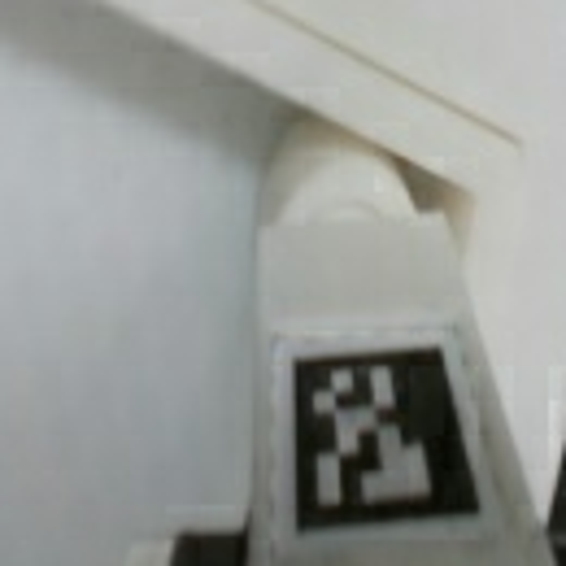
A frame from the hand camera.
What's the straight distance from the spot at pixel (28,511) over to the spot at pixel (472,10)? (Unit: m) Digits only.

0.113

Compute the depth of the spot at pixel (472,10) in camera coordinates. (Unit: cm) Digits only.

11.5

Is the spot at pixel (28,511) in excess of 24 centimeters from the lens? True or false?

false

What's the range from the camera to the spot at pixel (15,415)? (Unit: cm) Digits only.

15.6

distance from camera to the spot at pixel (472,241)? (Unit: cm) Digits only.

12.4

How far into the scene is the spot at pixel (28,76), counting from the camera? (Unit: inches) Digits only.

5.6

